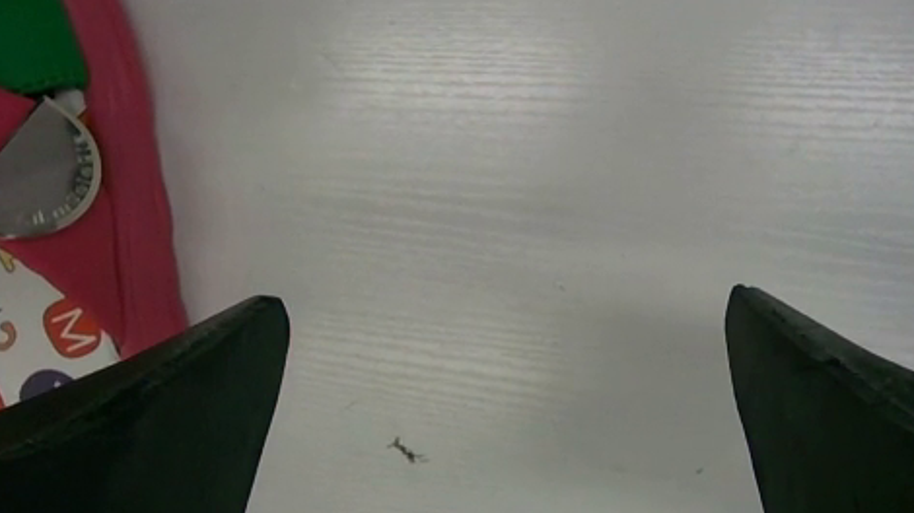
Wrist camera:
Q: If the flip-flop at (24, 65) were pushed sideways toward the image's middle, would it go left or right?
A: Right.
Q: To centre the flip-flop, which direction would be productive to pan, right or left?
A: Left.
